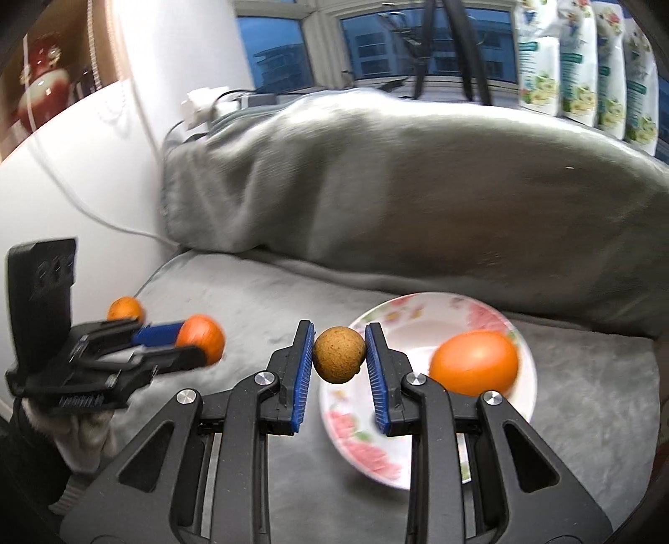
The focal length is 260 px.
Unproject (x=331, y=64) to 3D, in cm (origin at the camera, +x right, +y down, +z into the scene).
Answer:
(-1.9, -75.7, 76.3)

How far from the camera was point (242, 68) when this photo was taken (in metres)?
0.474

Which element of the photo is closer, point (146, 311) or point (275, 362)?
point (275, 362)

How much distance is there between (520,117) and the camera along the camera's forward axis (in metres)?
0.134

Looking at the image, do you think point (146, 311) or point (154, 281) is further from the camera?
point (154, 281)

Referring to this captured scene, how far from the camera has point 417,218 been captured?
0.214 meters

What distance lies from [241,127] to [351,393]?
0.298 metres

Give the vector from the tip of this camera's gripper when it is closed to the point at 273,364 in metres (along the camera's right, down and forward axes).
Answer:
(-0.025, 0.001, -0.041)

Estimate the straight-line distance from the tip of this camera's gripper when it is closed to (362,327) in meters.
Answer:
0.106

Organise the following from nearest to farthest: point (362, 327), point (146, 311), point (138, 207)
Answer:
point (362, 327)
point (146, 311)
point (138, 207)

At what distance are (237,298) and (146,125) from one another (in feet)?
1.257

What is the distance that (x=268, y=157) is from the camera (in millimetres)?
247

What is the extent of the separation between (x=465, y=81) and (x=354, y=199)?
23.2 centimetres

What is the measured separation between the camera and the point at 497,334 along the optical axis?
157 mm

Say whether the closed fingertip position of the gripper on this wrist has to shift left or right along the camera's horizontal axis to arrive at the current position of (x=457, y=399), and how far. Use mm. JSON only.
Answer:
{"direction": "right", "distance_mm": 40}

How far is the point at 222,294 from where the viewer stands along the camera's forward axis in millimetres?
341

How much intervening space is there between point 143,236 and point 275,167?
350mm

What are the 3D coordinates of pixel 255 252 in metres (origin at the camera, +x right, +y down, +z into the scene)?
(-0.124, -0.017, 0.382)

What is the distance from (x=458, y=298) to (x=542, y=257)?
3.61 inches

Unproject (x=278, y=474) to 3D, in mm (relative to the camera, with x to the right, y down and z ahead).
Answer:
(-48, 174, 157)

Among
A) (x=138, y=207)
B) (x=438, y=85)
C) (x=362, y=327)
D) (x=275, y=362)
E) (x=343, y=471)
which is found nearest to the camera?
(x=275, y=362)

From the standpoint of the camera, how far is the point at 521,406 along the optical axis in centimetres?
13.6

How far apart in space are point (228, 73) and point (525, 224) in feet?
2.130

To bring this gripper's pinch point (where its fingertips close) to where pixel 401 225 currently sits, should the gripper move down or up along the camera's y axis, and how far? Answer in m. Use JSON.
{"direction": "up", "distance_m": 0.071}

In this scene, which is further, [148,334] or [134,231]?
[134,231]

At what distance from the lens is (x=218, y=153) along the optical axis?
0.265 m

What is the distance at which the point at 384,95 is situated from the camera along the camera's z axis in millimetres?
203
